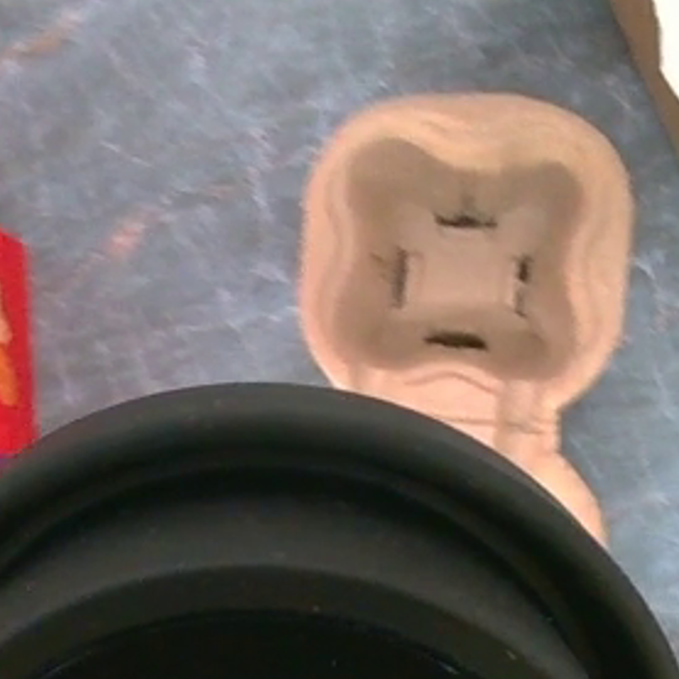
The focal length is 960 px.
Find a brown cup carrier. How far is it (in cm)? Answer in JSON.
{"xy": [466, 238], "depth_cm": 35.4}
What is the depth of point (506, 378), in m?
0.316
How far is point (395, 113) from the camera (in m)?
0.322
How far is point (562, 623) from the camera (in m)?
0.091
